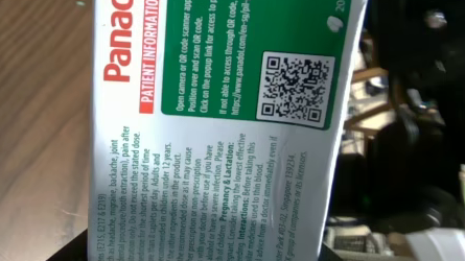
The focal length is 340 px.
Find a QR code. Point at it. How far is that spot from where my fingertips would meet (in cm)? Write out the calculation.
Where the fingertips would meet: at (187, 242), depth ~ 9.5 cm
QR code: at (296, 76), depth ~ 6.3 cm
Ahead = object depth - fingertip depth = 6.3 - 9.5 = -3.2 cm
Right of the fingertips ~ 2.0 cm
Down from the fingertips ~ -4.2 cm
Straight-line distance = sqrt(ahead**2 + right**2 + down**2) = sqrt((-3.2)**2 + 2.0**2 + (-4.2)**2) = 5.6 cm
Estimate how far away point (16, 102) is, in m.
0.183
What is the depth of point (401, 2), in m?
0.140
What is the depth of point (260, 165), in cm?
6.6
